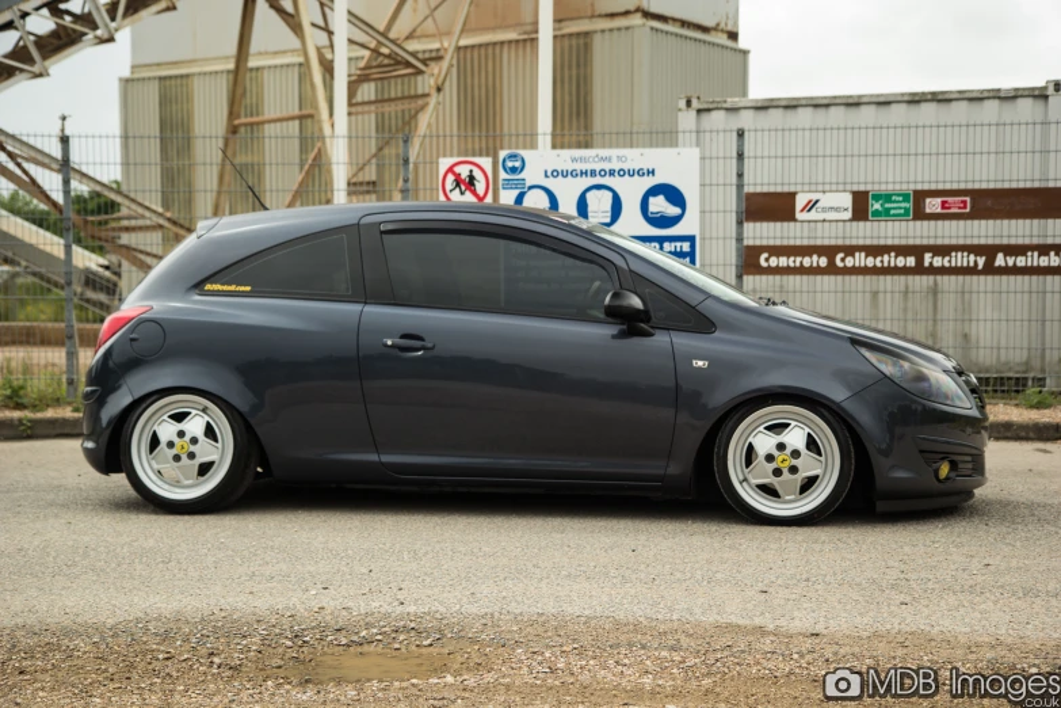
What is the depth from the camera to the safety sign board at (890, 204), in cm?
1143.8
